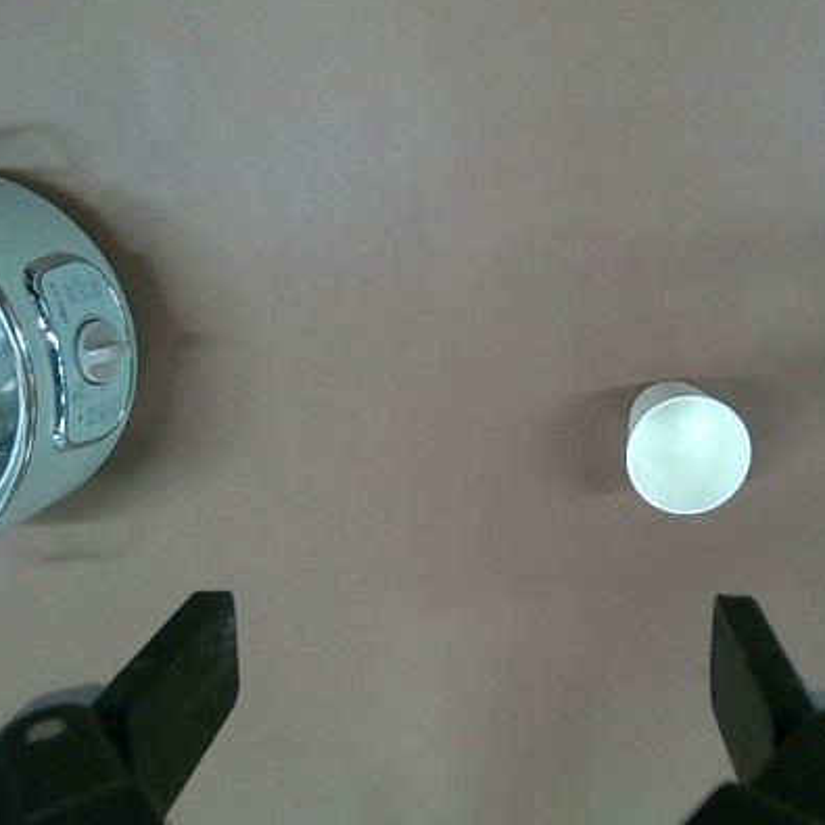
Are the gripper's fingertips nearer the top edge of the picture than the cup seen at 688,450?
no
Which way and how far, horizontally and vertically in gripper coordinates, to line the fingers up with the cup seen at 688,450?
11.3 centimeters to the right / 4.2 centimeters down
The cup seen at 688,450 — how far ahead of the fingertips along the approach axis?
34.3 centimeters
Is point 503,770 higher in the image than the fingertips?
no
